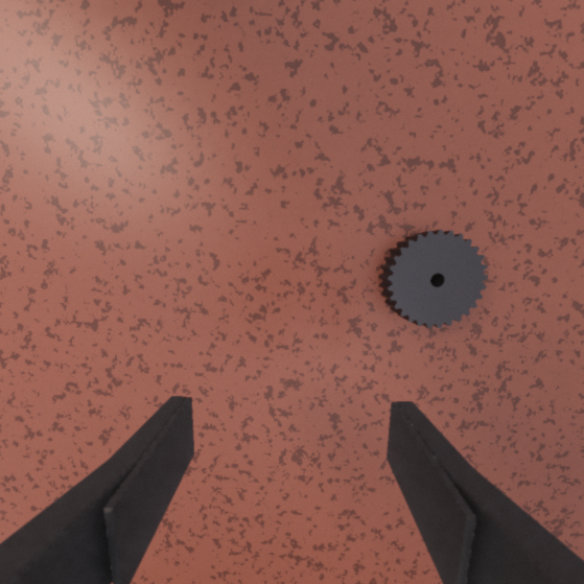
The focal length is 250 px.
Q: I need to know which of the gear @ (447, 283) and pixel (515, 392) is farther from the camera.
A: The more distant is pixel (515, 392).
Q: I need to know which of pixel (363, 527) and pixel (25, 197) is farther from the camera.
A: The more distant is pixel (363, 527).
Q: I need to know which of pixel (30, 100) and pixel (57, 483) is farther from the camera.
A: The more distant is pixel (57, 483).
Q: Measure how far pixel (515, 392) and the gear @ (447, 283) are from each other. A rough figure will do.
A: The distance is about 84 mm.
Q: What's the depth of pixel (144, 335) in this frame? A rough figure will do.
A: Looks like 142 mm.
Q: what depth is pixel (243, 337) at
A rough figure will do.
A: Somewhere near 141 mm.
